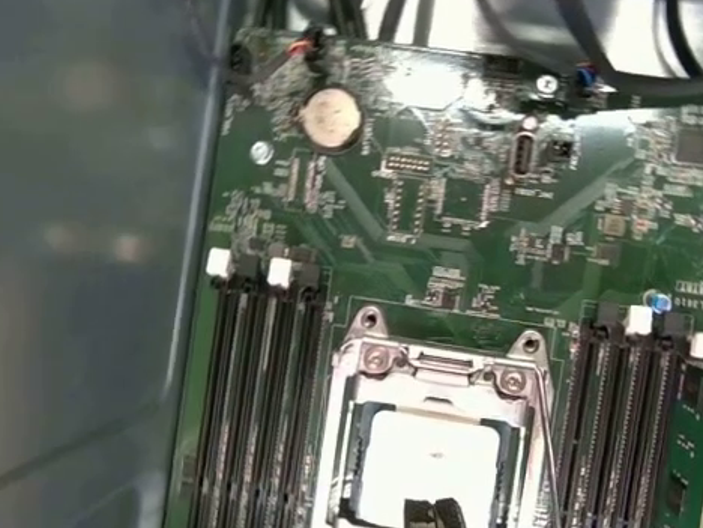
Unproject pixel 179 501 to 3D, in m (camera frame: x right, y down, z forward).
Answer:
(-0.061, 0.084, 0.214)

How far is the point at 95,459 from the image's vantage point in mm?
170

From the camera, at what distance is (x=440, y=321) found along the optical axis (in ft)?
0.665

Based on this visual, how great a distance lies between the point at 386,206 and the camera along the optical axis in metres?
0.206

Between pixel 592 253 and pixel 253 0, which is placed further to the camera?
pixel 253 0

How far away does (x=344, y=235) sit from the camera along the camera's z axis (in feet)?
0.683

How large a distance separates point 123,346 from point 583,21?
15.8cm

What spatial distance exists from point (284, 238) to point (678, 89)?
140 mm

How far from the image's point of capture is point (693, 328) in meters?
0.189

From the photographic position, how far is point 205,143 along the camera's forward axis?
209mm

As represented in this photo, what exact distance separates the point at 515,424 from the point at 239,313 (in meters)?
0.101

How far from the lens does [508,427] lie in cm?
19.3

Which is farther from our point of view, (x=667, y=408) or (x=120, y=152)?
(x=667, y=408)

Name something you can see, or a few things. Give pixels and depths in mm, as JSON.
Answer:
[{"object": "round silver battery", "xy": [328, 119], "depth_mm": 204}, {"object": "green motherboard", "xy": [520, 209], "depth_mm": 199}, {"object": "cpu cover", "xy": [437, 367], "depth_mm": 197}]

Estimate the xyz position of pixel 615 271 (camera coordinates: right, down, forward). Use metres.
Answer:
(0.089, 0.003, 0.194)

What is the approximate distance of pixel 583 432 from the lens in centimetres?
19.2

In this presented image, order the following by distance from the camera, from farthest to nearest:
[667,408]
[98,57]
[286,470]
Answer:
1. [286,470]
2. [667,408]
3. [98,57]

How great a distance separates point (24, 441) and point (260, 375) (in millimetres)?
82
